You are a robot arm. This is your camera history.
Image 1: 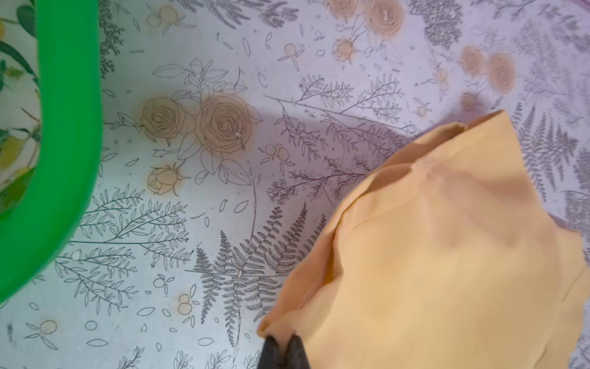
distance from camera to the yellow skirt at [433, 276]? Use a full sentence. By my estimate, the yellow skirt at [433, 276] is 218 mm from the camera.
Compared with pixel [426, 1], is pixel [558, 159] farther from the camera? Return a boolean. true
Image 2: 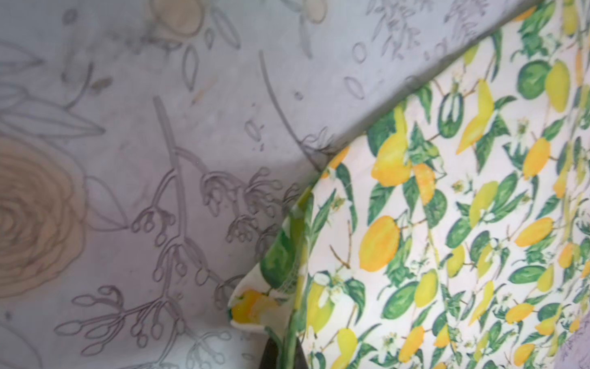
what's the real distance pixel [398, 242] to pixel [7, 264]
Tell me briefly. The distance separating pixel [398, 242] and pixel [7, 264] is roughly 134 mm.
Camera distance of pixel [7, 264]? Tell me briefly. Pixel [7, 264] lies at roughly 63 mm from the camera.
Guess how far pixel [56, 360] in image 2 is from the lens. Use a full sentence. Looking through the camera, pixel [56, 360] in image 2 is about 73 mm away.
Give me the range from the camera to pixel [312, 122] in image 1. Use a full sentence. By my estimate, pixel [312, 122] in image 1 is 211 mm from the camera.
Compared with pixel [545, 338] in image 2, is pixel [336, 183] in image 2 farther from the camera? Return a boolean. false
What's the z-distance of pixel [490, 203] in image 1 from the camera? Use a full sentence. In camera coordinates, pixel [490, 203] in image 1 has a depth of 241 mm.
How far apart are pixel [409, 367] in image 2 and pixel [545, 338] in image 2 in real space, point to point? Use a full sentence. As the crow flies, pixel [409, 367] in image 2 to pixel [545, 338] in image 2 is 198 mm.
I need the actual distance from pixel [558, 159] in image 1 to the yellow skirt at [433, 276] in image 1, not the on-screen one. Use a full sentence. In the real scene, pixel [558, 159] in image 1 and the yellow skirt at [433, 276] in image 1 are separated by 212 mm, point to point.
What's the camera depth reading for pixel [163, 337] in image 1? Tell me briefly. Pixel [163, 337] in image 1 is at a depth of 174 mm.
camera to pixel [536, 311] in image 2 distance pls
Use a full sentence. In camera coordinates, pixel [536, 311] in image 2 has a depth of 233 mm.
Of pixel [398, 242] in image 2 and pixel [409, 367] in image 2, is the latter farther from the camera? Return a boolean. true
